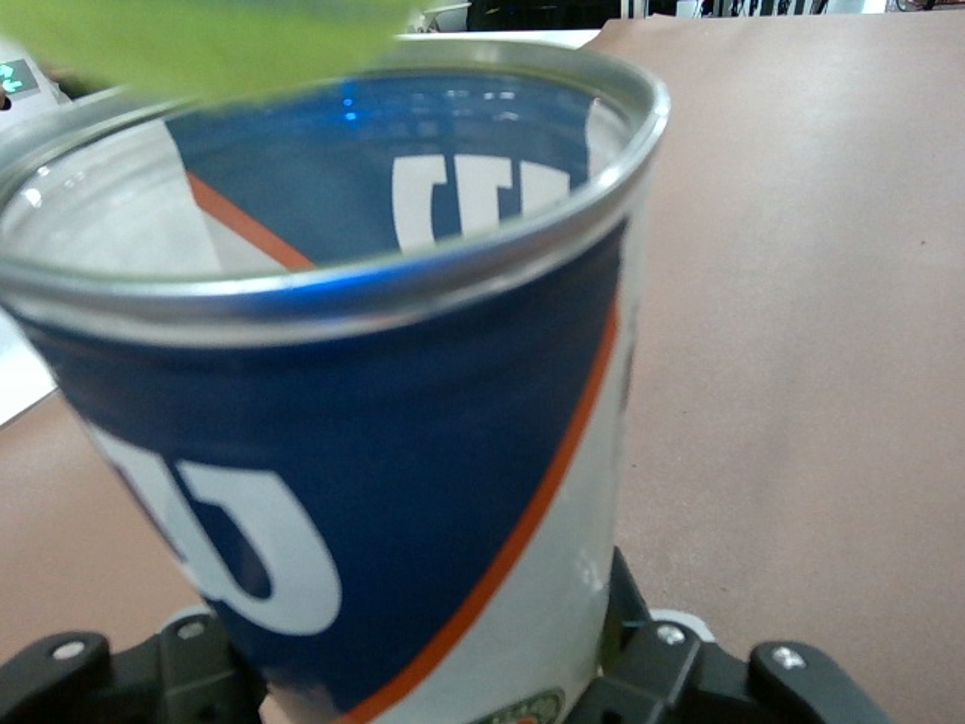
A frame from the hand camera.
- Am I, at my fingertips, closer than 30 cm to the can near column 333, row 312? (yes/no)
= Yes.
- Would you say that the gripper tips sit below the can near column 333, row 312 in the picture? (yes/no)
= Yes.
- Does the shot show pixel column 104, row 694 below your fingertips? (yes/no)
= Yes.
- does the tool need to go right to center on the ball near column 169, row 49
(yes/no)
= No.
